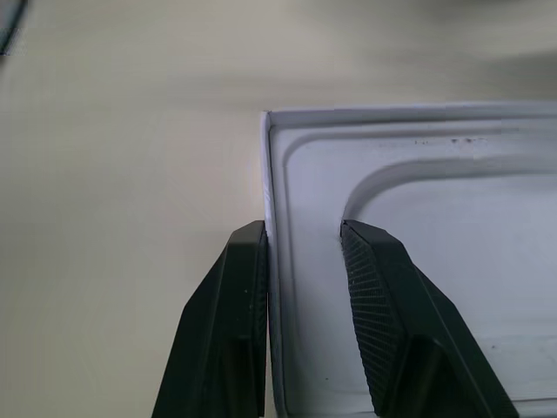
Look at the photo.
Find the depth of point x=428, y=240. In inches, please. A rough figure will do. Close to 4 inches.
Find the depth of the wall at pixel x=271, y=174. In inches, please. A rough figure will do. Close to 4 inches.
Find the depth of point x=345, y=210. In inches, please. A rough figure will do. Close to 4 inches.
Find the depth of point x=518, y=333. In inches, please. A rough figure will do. Close to 4 inches.
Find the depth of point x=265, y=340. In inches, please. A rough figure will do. Close to 3 inches.
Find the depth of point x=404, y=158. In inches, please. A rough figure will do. Close to 5 inches.
